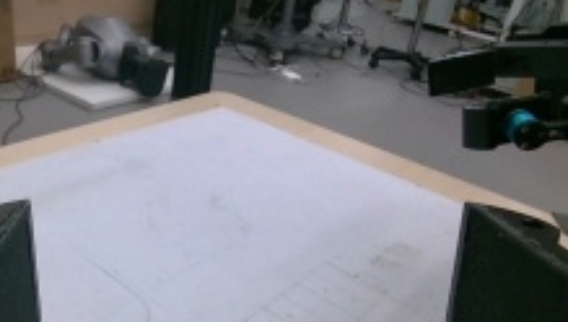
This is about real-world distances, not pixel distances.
The direct distance between pixel <63, 68> and pixel <335, 24> works out to 2.22 m.
The direct distance between pixel <239, 227> and pixel <514, 175> works out to 2.28 m.
The direct distance between pixel <473, 14> and pixel <418, 131> works out to 2.40 m.
The distance from the camera to pixel <335, 24> is 4.21 m.
